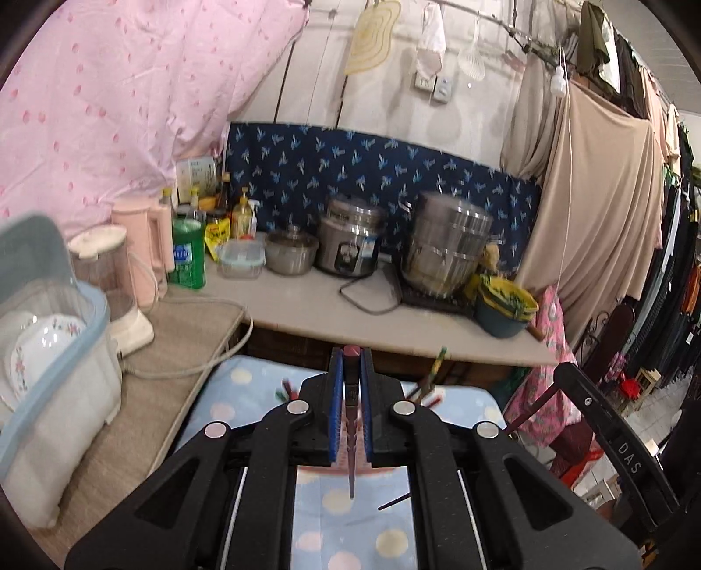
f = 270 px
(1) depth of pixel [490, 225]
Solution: Pixel [490, 225] sits about 0.795 meters away.
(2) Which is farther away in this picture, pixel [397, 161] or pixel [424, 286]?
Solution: Pixel [397, 161] is the more distant one.
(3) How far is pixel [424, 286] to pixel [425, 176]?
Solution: About 0.491 meters, straight-line.
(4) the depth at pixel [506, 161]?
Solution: Somewhere near 1.069 meters.
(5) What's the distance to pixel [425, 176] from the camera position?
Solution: Its depth is about 1.041 meters.
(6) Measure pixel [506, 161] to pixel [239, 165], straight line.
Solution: Best guess: 1.265 meters.
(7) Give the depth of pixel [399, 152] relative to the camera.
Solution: About 1.000 meters from the camera.
